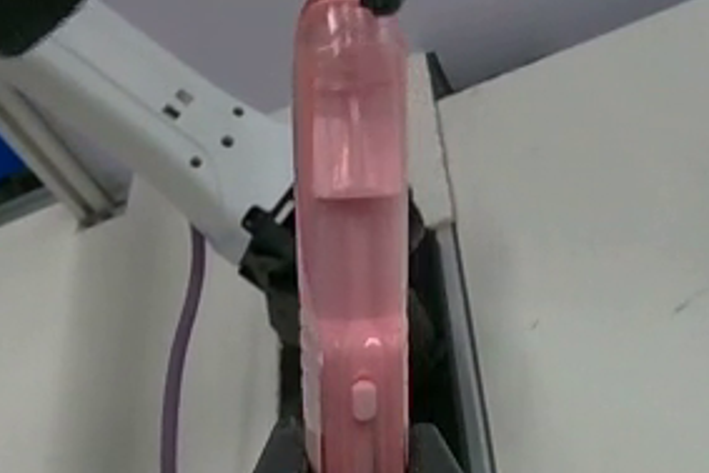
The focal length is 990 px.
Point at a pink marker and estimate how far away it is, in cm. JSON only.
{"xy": [354, 289], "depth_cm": 11.1}
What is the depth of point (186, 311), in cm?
67.7
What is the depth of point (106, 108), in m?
0.46
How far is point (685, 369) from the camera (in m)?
0.50
